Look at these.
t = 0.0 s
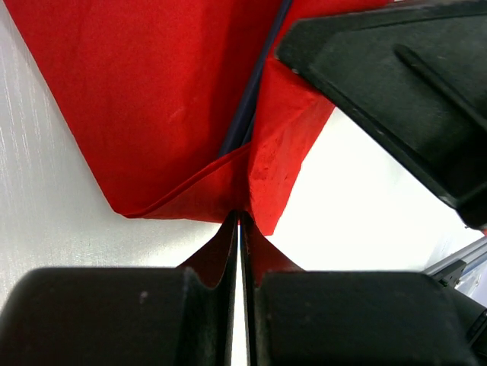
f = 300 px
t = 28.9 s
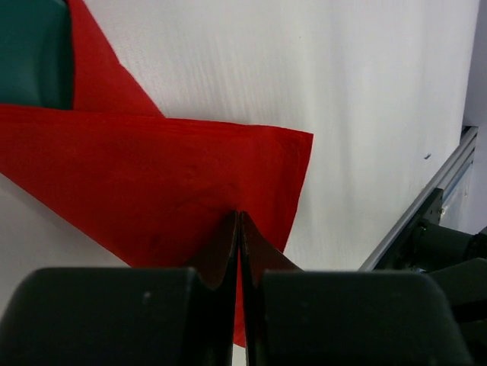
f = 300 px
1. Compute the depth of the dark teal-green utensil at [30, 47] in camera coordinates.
3.5in.
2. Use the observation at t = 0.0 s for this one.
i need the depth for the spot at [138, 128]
4.8in.
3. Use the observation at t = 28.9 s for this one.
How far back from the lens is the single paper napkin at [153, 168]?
4.7in.
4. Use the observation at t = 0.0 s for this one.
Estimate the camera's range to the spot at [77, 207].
4.5in.
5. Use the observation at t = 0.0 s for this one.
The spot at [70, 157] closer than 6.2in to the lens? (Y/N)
Y.
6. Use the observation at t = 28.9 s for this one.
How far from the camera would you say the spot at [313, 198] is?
8.8in.
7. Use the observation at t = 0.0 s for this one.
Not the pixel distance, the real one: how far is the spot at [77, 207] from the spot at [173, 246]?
1.9in.
